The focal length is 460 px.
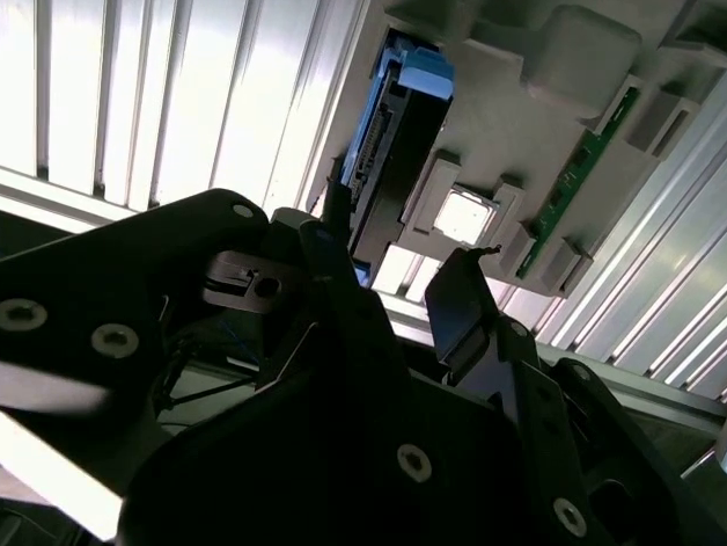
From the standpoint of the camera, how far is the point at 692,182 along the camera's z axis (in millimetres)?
314

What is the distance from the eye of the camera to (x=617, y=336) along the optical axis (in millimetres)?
384

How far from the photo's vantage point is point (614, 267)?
350 mm

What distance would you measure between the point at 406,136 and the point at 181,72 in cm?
20.5

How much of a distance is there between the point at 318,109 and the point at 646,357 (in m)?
0.34

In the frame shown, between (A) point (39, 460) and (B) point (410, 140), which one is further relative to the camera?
(B) point (410, 140)

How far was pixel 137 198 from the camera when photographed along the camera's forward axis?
1.091 ft

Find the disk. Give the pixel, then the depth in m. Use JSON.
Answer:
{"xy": [383, 170], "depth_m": 0.157}

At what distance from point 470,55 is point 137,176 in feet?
0.78

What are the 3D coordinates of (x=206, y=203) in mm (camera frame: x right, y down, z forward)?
(-35, -16, 103)

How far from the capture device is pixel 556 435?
8.3cm

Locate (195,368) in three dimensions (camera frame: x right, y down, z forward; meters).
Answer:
(-0.498, 0.281, 1.352)

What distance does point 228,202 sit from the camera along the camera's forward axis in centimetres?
10.7

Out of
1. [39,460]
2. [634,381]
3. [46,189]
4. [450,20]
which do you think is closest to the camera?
[39,460]

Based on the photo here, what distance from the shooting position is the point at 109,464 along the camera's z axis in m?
0.06

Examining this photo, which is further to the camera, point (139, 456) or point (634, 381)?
point (634, 381)

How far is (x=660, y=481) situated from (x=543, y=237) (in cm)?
23.1

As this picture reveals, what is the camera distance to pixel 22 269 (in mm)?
69
